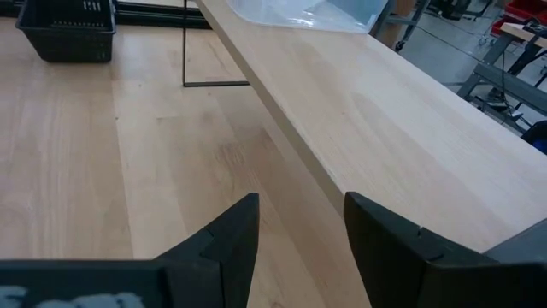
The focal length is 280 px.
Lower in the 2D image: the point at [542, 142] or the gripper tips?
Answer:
The gripper tips
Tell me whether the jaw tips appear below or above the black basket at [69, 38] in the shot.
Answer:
Below
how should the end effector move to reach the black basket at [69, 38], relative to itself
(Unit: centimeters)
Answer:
Left: 29.1 cm, then up: 7.4 cm, then forward: 30.8 cm
